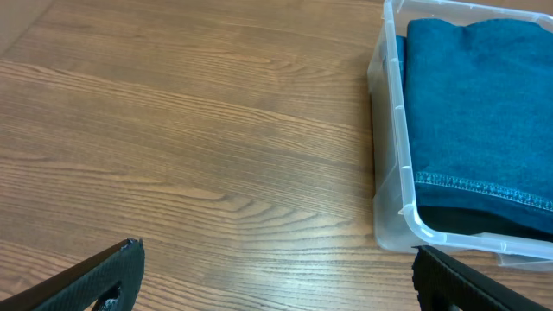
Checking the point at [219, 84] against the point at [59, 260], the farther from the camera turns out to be the point at [219, 84].
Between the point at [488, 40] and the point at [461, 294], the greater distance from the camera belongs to the point at [488, 40].
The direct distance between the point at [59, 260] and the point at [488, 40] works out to 637 millimetres.
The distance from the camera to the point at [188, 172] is 413 millimetres.
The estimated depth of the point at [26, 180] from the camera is 389 millimetres.
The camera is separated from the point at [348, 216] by 399 millimetres.
